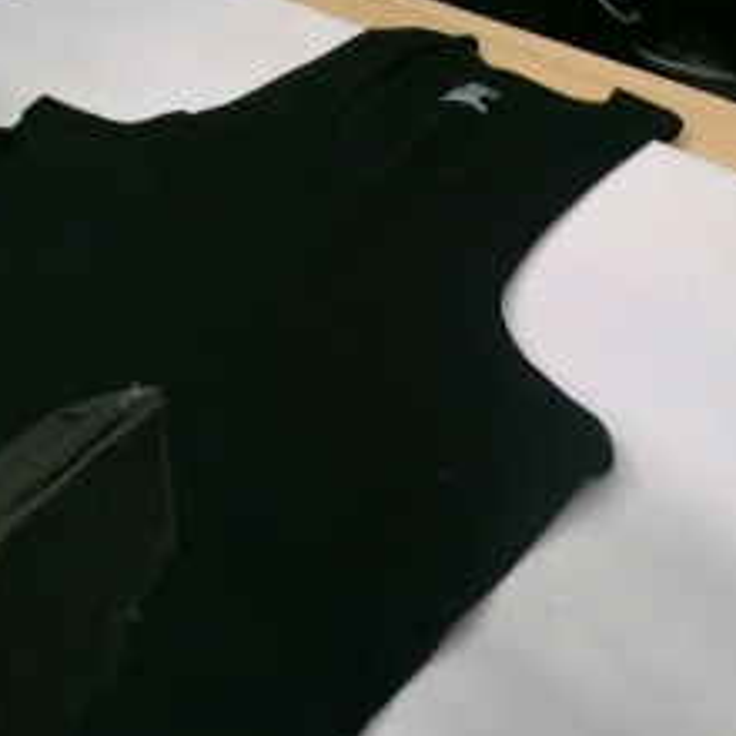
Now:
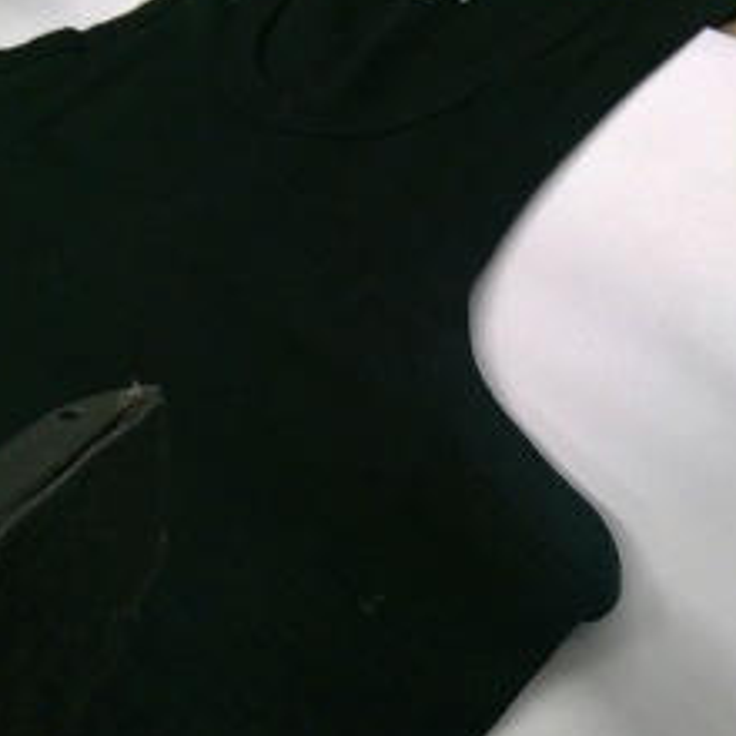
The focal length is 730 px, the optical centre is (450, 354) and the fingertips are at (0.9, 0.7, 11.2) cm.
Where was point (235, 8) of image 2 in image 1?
[313, 105]
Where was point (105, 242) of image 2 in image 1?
[223, 255]
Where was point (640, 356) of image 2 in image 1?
[618, 333]
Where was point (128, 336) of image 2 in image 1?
[244, 317]
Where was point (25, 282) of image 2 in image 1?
[161, 279]
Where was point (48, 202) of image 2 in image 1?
[177, 227]
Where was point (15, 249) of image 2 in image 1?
[152, 257]
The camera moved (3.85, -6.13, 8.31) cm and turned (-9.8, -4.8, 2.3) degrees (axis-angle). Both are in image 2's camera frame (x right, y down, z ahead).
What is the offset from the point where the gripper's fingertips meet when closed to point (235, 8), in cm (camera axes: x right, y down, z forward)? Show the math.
Match in image 1: (313, 105)
Lens distortion: small
Without the rotation = (313, 105) rotated by (9.8, 4.8, -2.3) degrees = (354, -35)
Shift in x = 354 - 235 = 119 px
Pixels from centre = 354 - 450 = -96 px
Depth = (focal length * move right - pixels from centre * move ahead) / shift = (730 * 3.85 - (-96) * 8.31) / 119 = (2810.5 - (-797.76)) / 119 = 3608.26 / 119 = 30.3 cm
Right of the camera ≈ -9.0 cm
Down from the camera ≈ -14.5 cm
Offset = (right, down, depth) - fingertips = (-9.0, -14.5, 30.3) - (0.9, 0.7, 11.2) = (-9.9, -15.2, 19.1) cm
Is that point where the fingertips would close? no
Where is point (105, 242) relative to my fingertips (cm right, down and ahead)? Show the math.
Match in image 1: (223, 255)
Lens distortion: small
Without the rotation = (223, 255) rotated by (9.8, 4.8, -2.3) degrees = (275, 136)
Shift in x = 275 - 105 = 170 px
Pixels from centre = 275 - 450 = -175 px
Depth = (focal length * move right - pixels from centre * move ahead) / shift = (730 * 3.85 - (-175) * 8.31) / 170 = (2810.5 - (-1454.25)) / 170 = 4264.75 / 170 = 25.1 cm
Right of the camera = (x - centre x) * depth / focal length = (105 - 450) * 25.1 / 730 = -11.9 cm
Down from the camera = (y - centre y) * depth / focal length = (242 - 354) * 25.1 / 730 = -3.9 cm
Offset = (right, down, depth) - fingertips = (-11.9, -3.9, 25.1) - (0.9, 0.7, 11.2) = (-12.8, -4.6, 13.9) cm
Is that point where the fingertips would close? no
